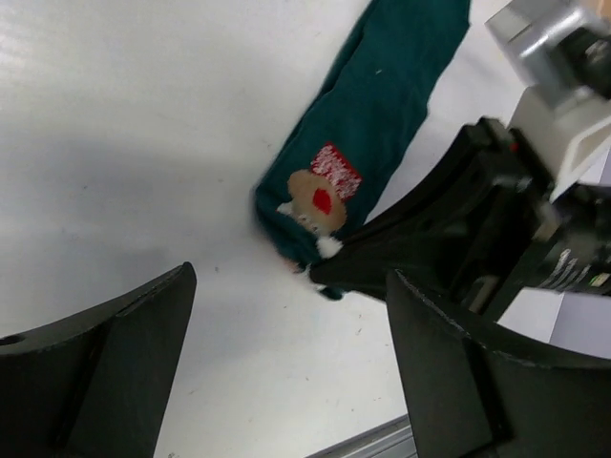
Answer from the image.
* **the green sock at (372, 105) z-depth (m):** 0.249
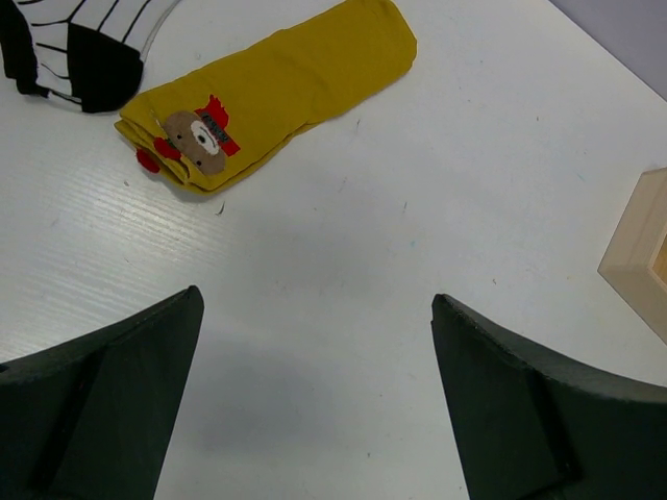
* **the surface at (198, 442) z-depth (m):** 0.303
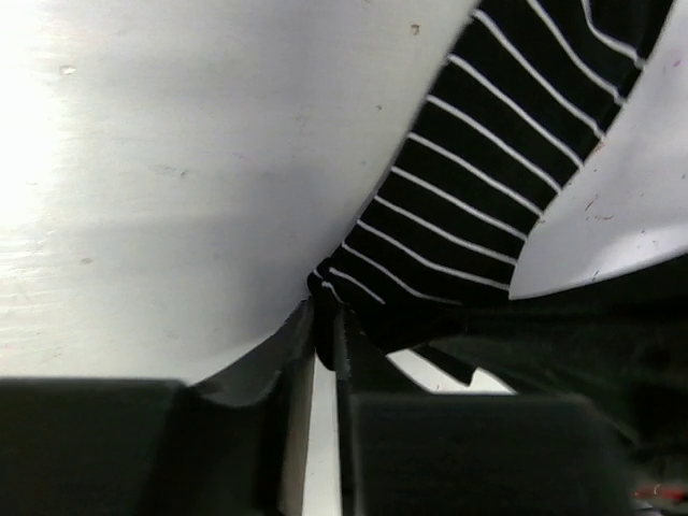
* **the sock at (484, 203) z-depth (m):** 0.158
